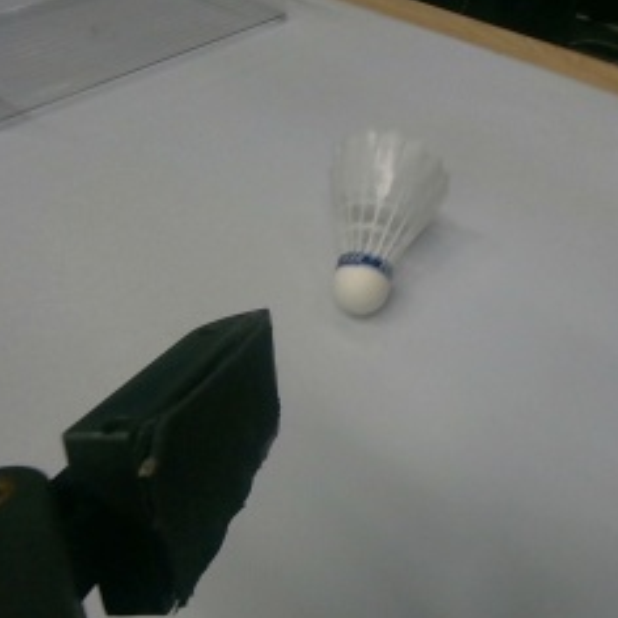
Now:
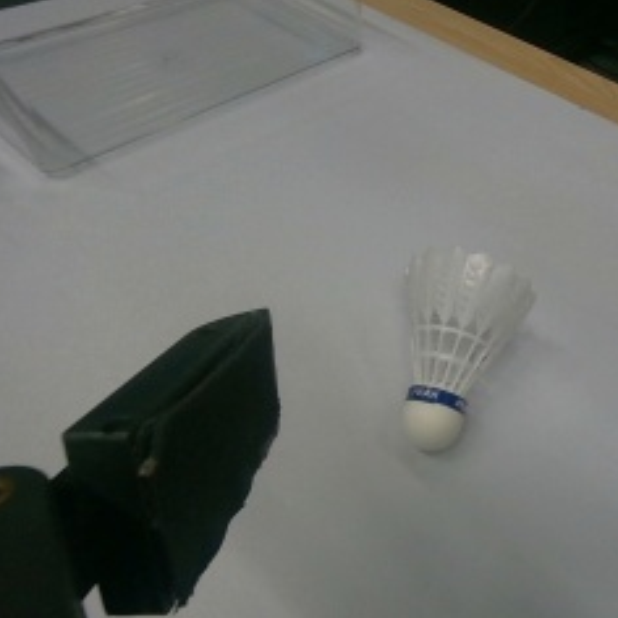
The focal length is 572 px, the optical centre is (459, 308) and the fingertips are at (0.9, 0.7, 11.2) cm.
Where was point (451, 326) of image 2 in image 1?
[370, 198]
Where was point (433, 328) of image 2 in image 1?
[354, 204]
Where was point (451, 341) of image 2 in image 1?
[372, 212]
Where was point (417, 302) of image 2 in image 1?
[339, 184]
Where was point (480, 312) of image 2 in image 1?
[396, 185]
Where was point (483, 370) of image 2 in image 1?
[406, 242]
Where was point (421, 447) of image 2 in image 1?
[353, 312]
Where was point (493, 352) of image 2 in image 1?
[414, 224]
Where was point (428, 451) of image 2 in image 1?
[359, 315]
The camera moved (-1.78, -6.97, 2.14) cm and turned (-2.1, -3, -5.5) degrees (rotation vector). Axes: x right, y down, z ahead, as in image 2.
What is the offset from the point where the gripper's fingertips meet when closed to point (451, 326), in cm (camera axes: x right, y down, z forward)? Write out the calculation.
Match in image 1: (370, 198)
Lens distortion: small
Corrected for the turn = (370, 198) rotated by (2.1, 3, 5.5) degrees = (412, 170)
Disparity in y = 170 − 326 = -156 px
Pixels from centre = 170 − 308 = -138 px
Depth = (focal length × move down − pixels from centre × move ahead) / disparity = (572 × (-6.97) − (-138) × 2.14) / (-156) = (-3986.84 − (-295.32)) / (-156) = -3691.52 / (-156) = 23.7 cm
Right of the camera = (x − centre x) × depth / focal length = (451 − 459) × 23.7 / 572 = -0.3 cm
Down from the camera = (y − centre y) × depth / focal length = (326 − 308) × 23.7 / 572 = 0.7 cm
Offset = (right, down, depth) − fingertips = (-0.3, 0.7, 23.7) − (0.9, 0.7, 11.2) = (-1.2, 0.0, 12.5) cm
Is that point where the fingertips would close? no
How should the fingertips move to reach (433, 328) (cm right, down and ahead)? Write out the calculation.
Match in image 1: (354, 204)
Lens distortion: small
Corrected for the turn = (354, 204) rotated by (2.1, 3, 5.5) degrees = (395, 175)
Disparity in y = 175 − 328 = -153 px
Pixels from centre = 175 − 308 = -133 px
Depth = (focal length × move down − pixels from centre × move ahead) / disparity = (572 × (-6.97) − (-133) × 2.14) / (-153) = (-3986.84 − (-284.62)) / (-153) = -3702.22 / (-153) = 24.2 cm
Right of the camera = (x − centre x) × depth / focal length = (433 − 459) × 24.2 / 572 = -1.1 cm
Down from the camera = (y − centre y) × depth / focal length = (328 − 308) × 24.2 / 572 = 0.8 cm
Offset = (right, down, depth) − fingertips = (-1.1, 0.8, 24.2) − (0.9, 0.7, 11.2) = (-2.0, 0.1, 13.0) cm
Is that point where the fingertips would close? no
